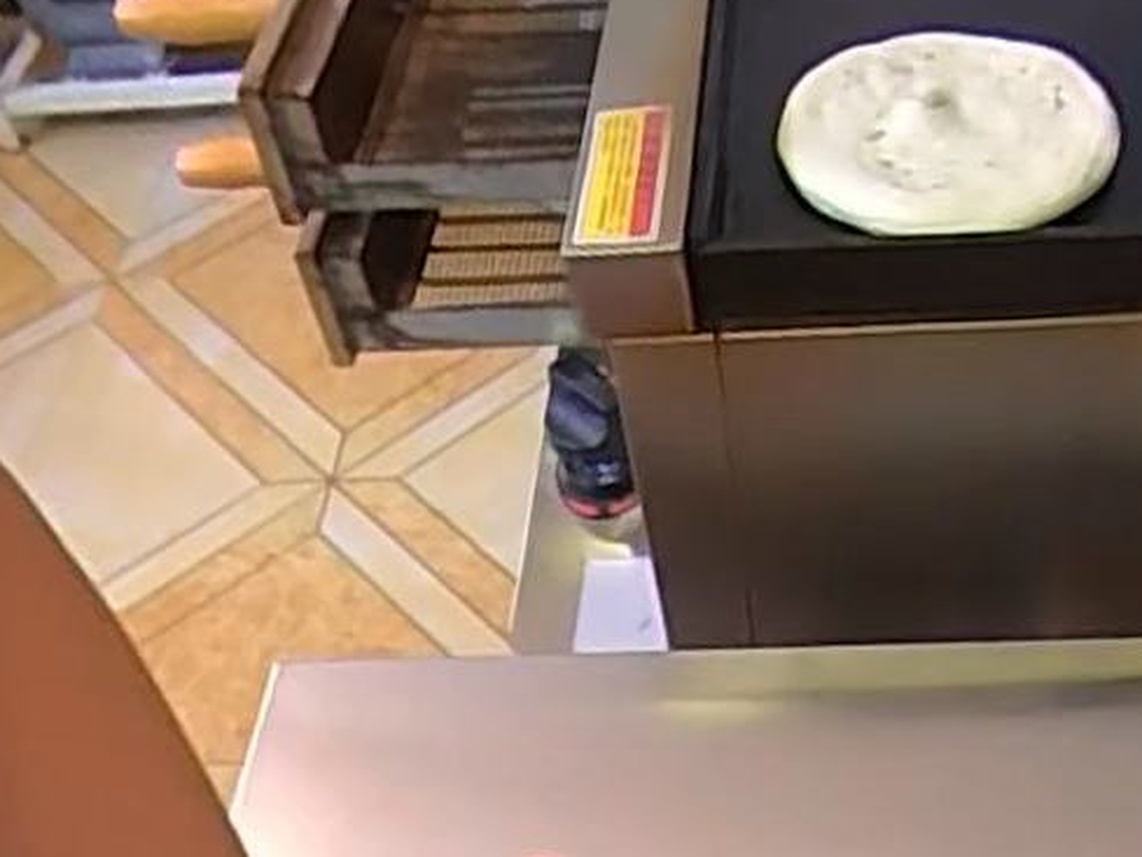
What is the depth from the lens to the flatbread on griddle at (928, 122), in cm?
60.3
